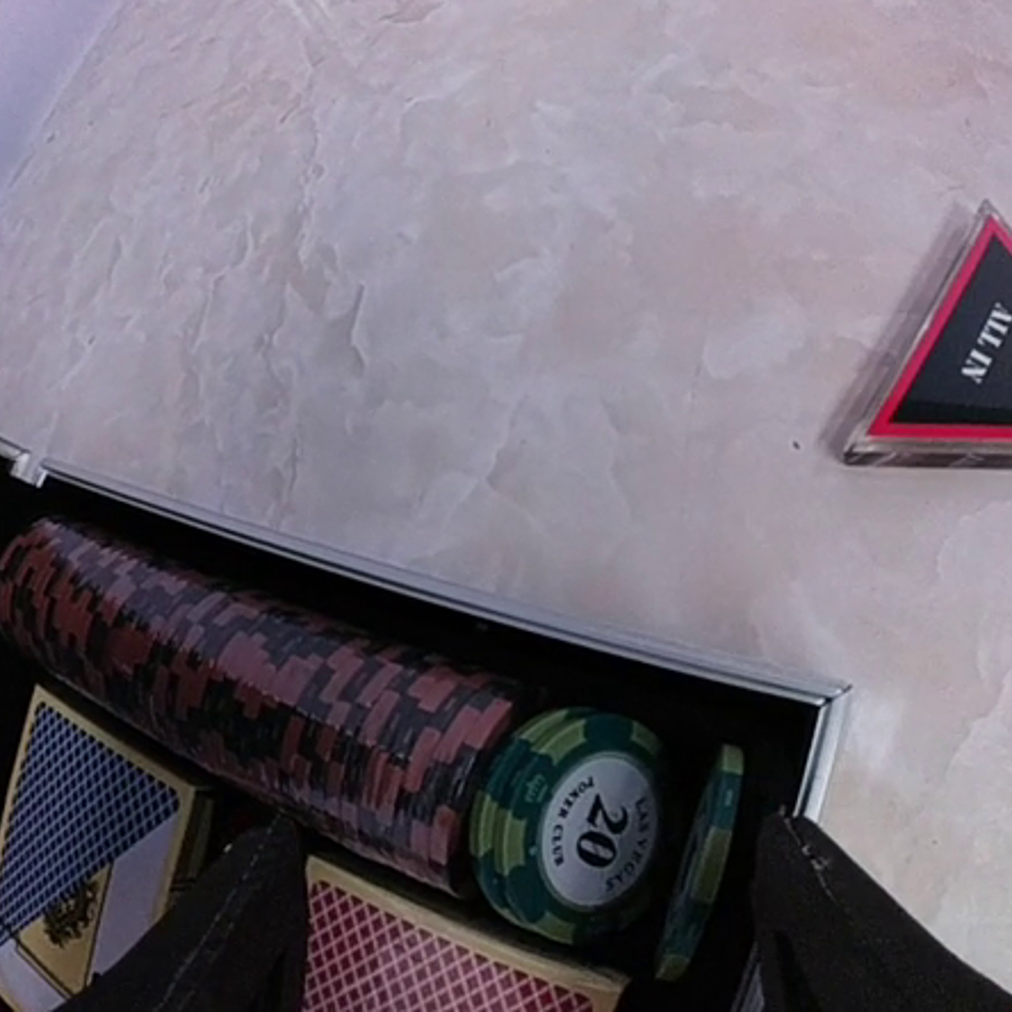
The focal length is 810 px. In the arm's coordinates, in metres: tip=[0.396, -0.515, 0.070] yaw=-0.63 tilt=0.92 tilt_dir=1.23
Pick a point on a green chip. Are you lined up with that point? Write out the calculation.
Green chip: at (709, 839)
Where the gripper would land, going straight down: (586, 850)
Error right in the picture: about 0.020 m
Error up in the picture: about 0.002 m
Picture right, in the arm's axes = (cos(yaw), sin(yaw)) = (cos(-0.63), sin(-0.63)) = (0.808, -0.589)
Picture up, in the arm's axes = (-sin(yaw), cos(yaw)) = (0.589, 0.808)
Move = error right * picture right + error up * picture up = 0.020 * (0.808, -0.589) + 0.002 * (0.589, 0.808) = (0.017, -0.010) m
New position = tip + move = (0.396, -0.515) + (0.017, -0.010) = (0.413, -0.525) m
Length of the move = sqrt(0.017^2 + (-0.010)^2) = 0.01972 m
Lined up (within 0.02 m)? 0.01972 < 0.02, so yes
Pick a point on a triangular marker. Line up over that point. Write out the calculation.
Triangular marker: at (1004, 384)
Where the gripper would land, going straight down: (586, 850)
Error right in the picture: about 0.084 m
Error up in the picture: about 0.077 m
Picture right, in the arm's axes = (cos(yaw), sin(yaw)) = (cos(-0.63), sin(-0.63)) = (0.808, -0.589)
Picture up, in the arm's axes = (-sin(yaw), cos(yaw)) = (0.589, 0.808)
Move = error right * picture right + error up * picture up = 0.084 * (0.808, -0.589) + 0.077 * (0.589, 0.808) = (0.113, 0.013) m
New position = tip + move = (0.396, -0.515) + (0.113, 0.013) = (0.509, -0.502) m
Length of the move = sqrt(0.113^2 + 0.013^2) = 0.114 m
Lined up to begin with (within 0.02 m)? 0.114 >= 0.02, so no
